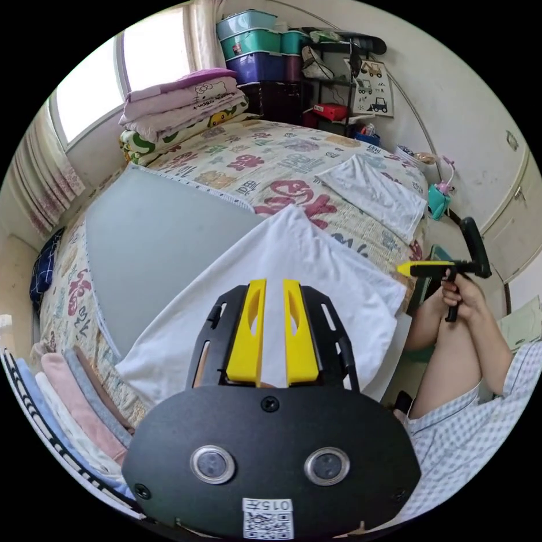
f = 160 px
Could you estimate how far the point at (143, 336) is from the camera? The camera sees the point at (143, 336) at a depth of 10.3 inches.
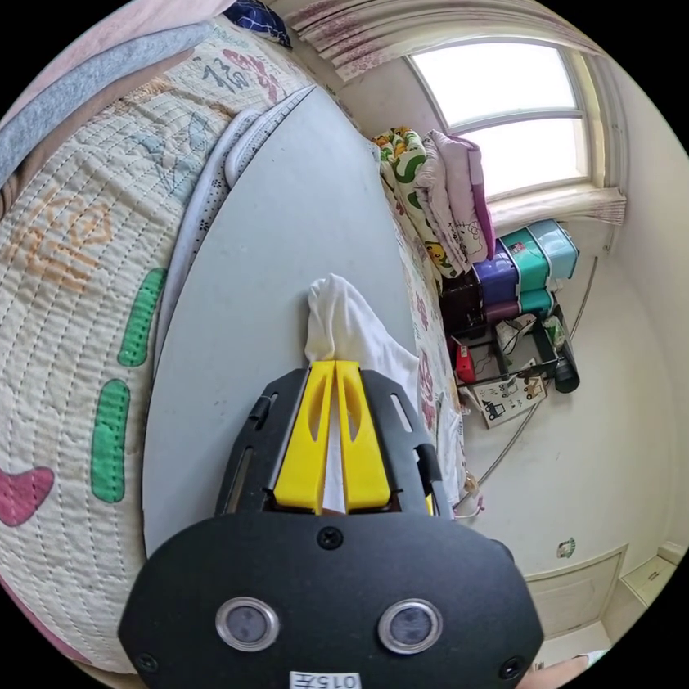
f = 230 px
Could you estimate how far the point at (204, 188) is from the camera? The camera sees the point at (204, 188) at a depth of 5.7 inches.
